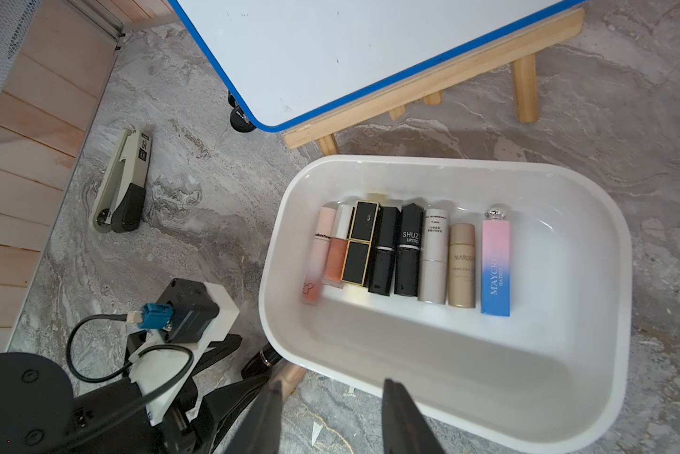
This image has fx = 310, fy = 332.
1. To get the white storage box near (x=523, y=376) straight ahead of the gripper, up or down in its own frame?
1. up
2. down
2
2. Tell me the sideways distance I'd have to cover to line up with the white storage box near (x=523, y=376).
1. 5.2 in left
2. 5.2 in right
2
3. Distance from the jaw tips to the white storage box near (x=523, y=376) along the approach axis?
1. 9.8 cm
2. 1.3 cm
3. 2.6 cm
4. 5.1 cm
1
